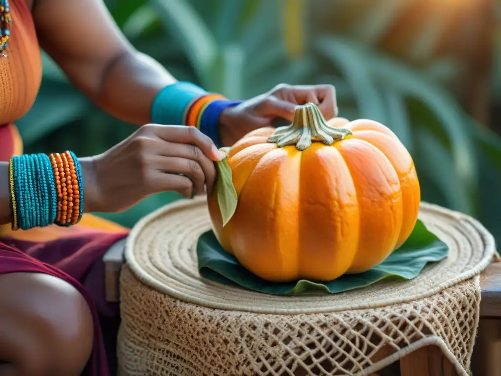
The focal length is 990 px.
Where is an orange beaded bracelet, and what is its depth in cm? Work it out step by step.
Position in the image: (66, 188)
Endpoints: (62, 152), (69, 225)
Apparent size = sqrt((69 - 62)^2 + (225 - 152)^2) = 73 px
Actual size ≈ 7.3 cm
Depth = focal length * actual size / apparent size = 990 * 7.3 / 73 = 99.0 cm
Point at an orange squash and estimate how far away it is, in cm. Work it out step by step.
Position in the image: (318, 199)
Endpoints: (213, 223), (416, 174)
Apparent size = sqrt((416 - 213)^2 + (223 - 174)^2) = 209 px
Actual size ≈ 21.4 cm
Depth = focal length * actual size / apparent size = 990 * 21.4 / 209 = 101.4 cm
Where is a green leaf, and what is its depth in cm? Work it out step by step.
Position in the image: (387, 270)
Endpoints: (201, 274), (445, 256)
Apparent size = sqrt((445 - 201)^2 + (274 - 256)^2) = 245 px
Actual size ≈ 26.5 cm
Depth = focal length * actual size / apparent size = 990 * 26.5 / 245 = 107.1 cm
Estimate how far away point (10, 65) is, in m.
1.103
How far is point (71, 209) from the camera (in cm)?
100.5
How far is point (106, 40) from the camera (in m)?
1.269
